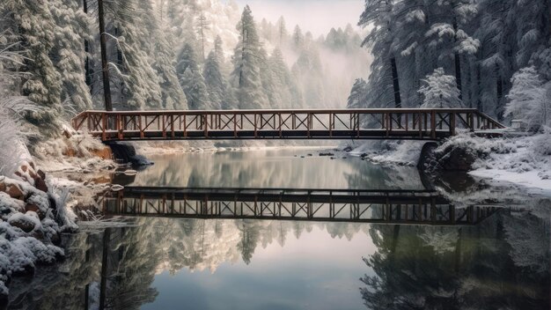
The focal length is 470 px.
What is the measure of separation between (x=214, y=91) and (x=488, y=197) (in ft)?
186

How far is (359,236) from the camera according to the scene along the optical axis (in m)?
10.8

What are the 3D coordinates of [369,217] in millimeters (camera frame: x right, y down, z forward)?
(2654, 1757, 13359)

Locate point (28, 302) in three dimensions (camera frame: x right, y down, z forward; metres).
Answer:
(-3.31, 1.98, 6.32)

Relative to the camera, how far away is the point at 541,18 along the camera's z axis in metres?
29.2

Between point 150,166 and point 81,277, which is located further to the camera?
point 150,166

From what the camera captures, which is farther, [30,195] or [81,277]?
[30,195]

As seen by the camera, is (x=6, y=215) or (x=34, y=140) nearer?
(x=6, y=215)

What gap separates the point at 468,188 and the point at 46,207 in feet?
48.9

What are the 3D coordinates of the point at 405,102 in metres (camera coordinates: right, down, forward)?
(10.46, -4.22, 38.03)

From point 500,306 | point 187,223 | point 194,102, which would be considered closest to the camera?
point 500,306

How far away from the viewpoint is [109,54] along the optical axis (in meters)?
39.9

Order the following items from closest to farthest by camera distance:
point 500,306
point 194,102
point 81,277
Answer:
point 500,306 → point 81,277 → point 194,102

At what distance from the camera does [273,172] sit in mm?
28234

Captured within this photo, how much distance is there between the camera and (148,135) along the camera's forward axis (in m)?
29.8

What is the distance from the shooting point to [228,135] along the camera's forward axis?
94.1 feet

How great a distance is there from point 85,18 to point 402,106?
2486 cm

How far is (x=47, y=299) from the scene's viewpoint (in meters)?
6.48

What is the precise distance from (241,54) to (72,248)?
64.5 meters

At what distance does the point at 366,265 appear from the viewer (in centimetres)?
830

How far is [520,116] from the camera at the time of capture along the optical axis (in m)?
25.7

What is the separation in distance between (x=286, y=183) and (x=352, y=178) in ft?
13.4

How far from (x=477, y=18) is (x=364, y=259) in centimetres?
3388
